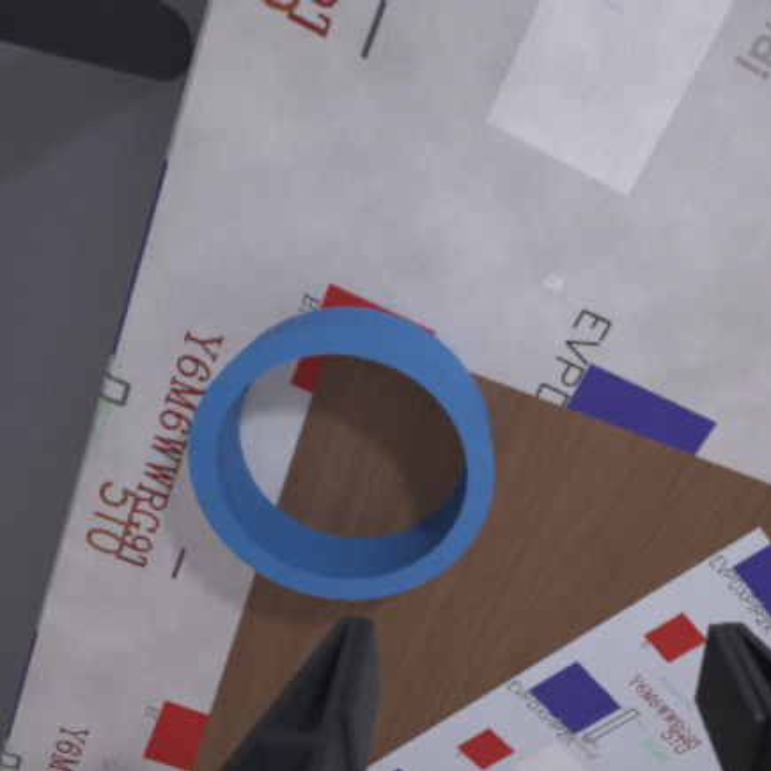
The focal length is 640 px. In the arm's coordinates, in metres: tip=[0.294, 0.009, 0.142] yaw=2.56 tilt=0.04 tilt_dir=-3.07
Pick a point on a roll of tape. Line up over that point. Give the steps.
Roll of tape: at (298, 543)
Going straight down, the gripper lands at: (495, 400)
Gap right in the image ≈ -0.066 m
Gap up in the image ≈ -0.047 m
Image right, in the arm's axes = (cos(yaw), sin(yaw)) = (cos(2.56), sin(2.56)) = (-0.836, 0.549)
Image up, in the arm's axes = (-sin(yaw), cos(yaw)) = (-0.549, -0.836)
Move = gap right × image right + gap up × image up = -0.066 × (-0.836, 0.549) + (-0.047) × (-0.549, -0.836) = (0.081, 0.003) m
New position = tip + move = (0.294, 0.009) + (0.081, 0.003) = (0.375, 0.012) m
Distance to move = √(0.081² + 0.003²) = 0.081 m
Lined up already (within 0.02 m)? 0.081 ≥ 0.02, so no
